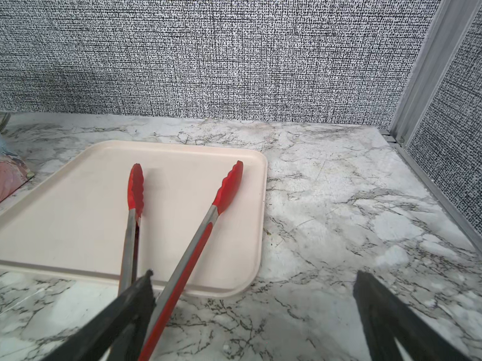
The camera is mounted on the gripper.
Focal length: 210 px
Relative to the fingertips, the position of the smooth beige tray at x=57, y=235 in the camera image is higher.
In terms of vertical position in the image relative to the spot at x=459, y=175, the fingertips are further down.
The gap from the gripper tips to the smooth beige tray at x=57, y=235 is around 265 millimeters.
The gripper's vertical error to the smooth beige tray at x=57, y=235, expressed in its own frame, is 78 millimeters down.
